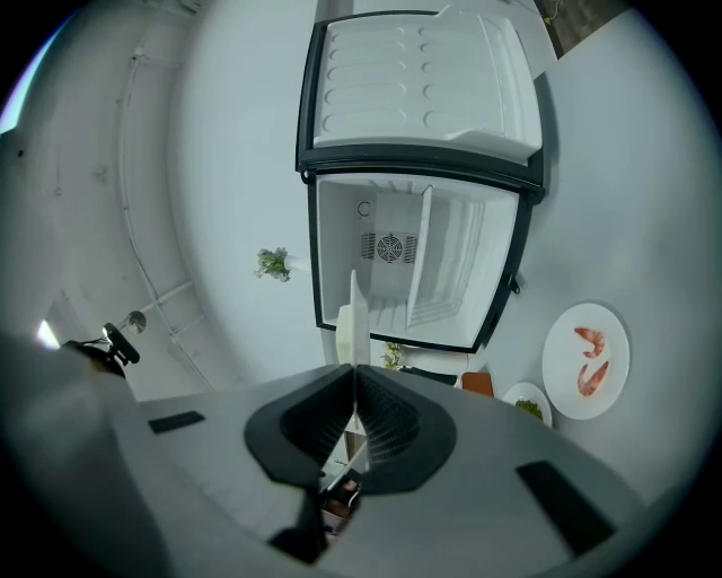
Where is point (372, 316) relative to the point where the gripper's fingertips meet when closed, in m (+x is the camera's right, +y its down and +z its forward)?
(0.048, 0.046, 0.397)

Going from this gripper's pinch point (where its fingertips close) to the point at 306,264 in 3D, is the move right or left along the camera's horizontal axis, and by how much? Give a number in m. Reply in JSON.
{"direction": "left", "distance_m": 0.185}

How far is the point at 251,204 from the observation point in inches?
34.33

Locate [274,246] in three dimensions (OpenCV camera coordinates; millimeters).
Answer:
(-507, -223, 948)

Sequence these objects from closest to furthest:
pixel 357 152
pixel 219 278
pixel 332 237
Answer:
pixel 357 152
pixel 332 237
pixel 219 278

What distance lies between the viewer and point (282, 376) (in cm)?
161.4

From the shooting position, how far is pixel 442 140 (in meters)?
0.202

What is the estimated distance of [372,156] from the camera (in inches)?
9.63

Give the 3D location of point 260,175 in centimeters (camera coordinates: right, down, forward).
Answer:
(-55.7, -60.9, 78.2)

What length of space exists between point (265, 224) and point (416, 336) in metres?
0.983

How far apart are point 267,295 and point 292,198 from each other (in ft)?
2.297

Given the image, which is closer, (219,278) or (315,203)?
(315,203)

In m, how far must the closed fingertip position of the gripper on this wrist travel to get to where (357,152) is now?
0.308

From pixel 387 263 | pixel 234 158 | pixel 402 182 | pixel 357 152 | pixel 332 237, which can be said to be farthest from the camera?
pixel 234 158

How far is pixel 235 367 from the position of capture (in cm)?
200.9

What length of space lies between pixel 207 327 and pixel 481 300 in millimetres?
2721

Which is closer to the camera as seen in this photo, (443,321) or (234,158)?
(443,321)

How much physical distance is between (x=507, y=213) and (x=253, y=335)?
1869mm

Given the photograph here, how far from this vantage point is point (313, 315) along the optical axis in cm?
109.2

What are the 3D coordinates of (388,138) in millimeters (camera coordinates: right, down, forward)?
(48, -235, 223)

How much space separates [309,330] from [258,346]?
0.765 meters

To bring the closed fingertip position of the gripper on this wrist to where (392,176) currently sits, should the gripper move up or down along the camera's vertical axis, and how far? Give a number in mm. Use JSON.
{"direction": "up", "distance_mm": 263}

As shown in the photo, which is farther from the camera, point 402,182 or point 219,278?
point 219,278

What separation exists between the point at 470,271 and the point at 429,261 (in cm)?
14.2

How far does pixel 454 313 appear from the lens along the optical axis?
510 millimetres

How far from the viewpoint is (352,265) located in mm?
619

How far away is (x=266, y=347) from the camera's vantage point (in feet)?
4.721
